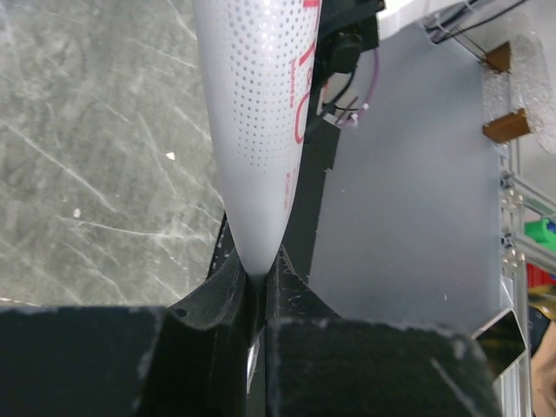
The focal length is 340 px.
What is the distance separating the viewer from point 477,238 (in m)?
0.57

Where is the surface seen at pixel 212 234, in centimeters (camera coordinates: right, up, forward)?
(-6.9, -2.5, 36.6)

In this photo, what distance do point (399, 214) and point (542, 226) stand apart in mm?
392

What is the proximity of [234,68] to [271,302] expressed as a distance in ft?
0.18

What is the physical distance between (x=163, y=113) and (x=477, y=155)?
0.56 metres

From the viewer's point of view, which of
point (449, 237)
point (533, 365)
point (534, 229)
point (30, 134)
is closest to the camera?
point (30, 134)

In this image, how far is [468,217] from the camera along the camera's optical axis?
57.5 centimetres

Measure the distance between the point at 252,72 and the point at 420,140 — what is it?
54.4 cm

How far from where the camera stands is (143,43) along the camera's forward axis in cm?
37.4

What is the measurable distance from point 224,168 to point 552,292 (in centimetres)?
87.6

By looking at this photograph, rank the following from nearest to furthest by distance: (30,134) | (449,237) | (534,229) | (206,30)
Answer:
(206,30) → (30,134) → (449,237) → (534,229)

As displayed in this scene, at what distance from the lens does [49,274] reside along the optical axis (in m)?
0.29

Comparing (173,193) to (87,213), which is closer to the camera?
(87,213)

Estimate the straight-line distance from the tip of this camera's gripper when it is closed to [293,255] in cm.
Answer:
25.4

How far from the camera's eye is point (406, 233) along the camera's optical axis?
1.628 ft

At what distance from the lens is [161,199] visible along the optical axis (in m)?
0.35

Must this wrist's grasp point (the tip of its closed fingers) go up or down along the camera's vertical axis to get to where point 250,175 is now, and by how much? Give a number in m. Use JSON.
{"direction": "up", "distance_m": 0.027}

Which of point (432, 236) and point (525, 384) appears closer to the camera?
point (432, 236)

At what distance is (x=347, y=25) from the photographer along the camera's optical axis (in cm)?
33.0

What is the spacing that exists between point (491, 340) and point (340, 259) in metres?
0.30

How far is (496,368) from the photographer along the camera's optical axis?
0.51m

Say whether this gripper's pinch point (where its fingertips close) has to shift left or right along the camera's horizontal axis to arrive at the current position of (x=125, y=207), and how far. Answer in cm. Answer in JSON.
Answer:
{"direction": "left", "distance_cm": 14.2}

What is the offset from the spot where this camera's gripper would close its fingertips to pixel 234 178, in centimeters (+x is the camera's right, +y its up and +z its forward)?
(-0.6, 2.6, -5.6)

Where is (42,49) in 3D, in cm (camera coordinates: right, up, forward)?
(-22.7, 15.6, 32.5)

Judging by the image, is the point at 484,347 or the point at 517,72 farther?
the point at 517,72

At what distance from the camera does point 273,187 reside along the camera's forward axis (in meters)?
0.09

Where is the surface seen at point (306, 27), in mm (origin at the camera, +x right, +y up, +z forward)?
(7, 42, 77)
